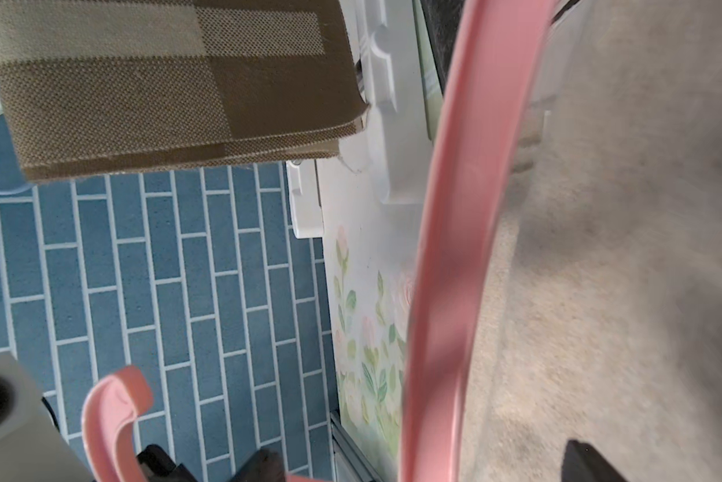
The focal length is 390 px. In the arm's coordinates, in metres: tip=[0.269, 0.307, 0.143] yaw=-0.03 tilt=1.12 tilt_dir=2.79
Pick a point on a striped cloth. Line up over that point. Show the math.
Striped cloth: at (166, 40)
Going straight down, the gripper lands at: (423, 458)
Gap right in the image ≈ -0.239 m
Gap up in the image ≈ 0.140 m
Image right, in the arm's axes = (cos(yaw), sin(yaw)) = (cos(-0.03), sin(-0.03)) = (1.000, -0.030)
Image up, in the arm's axes = (-sin(yaw), cos(yaw)) = (0.030, 1.000)
Move = gap right × image right + gap up × image up = -0.239 × (1.000, -0.030) + 0.140 × (0.030, 1.000) = (-0.235, 0.147) m
Target = tip + move = (0.269, 0.307) + (-0.235, 0.147) = (0.034, 0.454) m
Distance to move = √((-0.235)² + 0.147²) = 0.277 m
Lined up before the move (within 0.02 m)? 0.277 ≥ 0.02, so no
